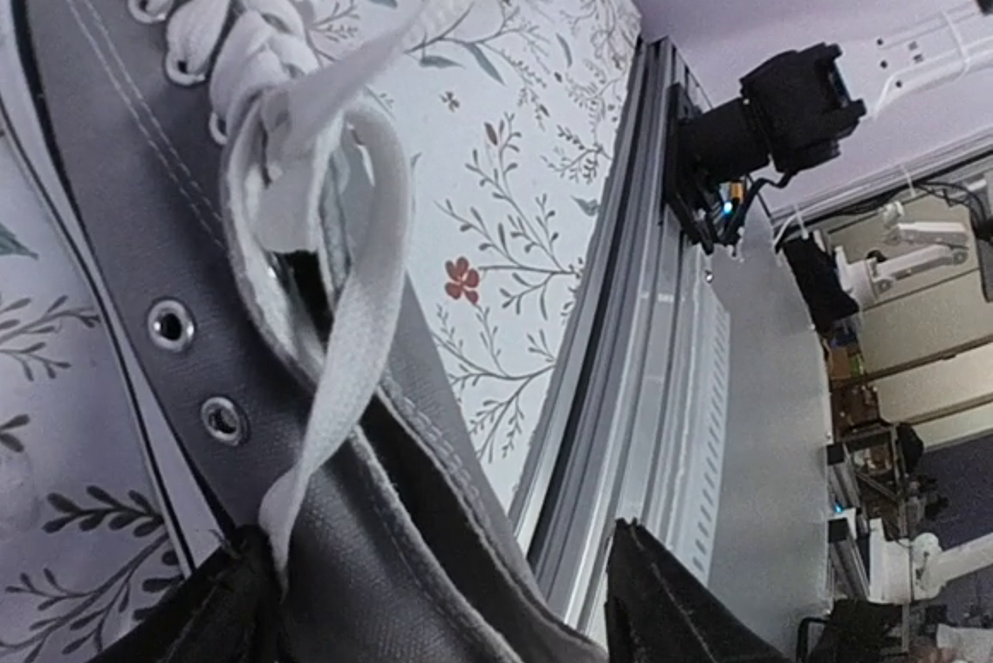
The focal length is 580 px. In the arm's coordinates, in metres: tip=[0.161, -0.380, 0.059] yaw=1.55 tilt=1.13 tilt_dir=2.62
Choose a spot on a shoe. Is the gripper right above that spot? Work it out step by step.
Shoe: at (142, 2)
Where the gripper would land: (441, 556)
Gap right in the picture ≈ -0.073 m
Gap up in the picture ≈ 0.090 m
Picture right, in the arm's axes = (cos(yaw), sin(yaw)) = (cos(1.55), sin(1.55)) = (0.021, 1.000)
Picture up, in the arm's axes = (-sin(yaw), cos(yaw)) = (-1.000, 0.021)
Move = gap right × picture right + gap up × picture up = -0.073 × (0.021, 1.000) + 0.090 × (-1.000, 0.021) = (-0.092, -0.071) m
New position = tip + move = (0.161, -0.380) + (-0.092, -0.071) = (0.069, -0.451) m
Distance to move = √((-0.092)² + (-0.071)²) = 0.116 m
Lined up (within 0.02 m)? 0.116 ≥ 0.02, so no
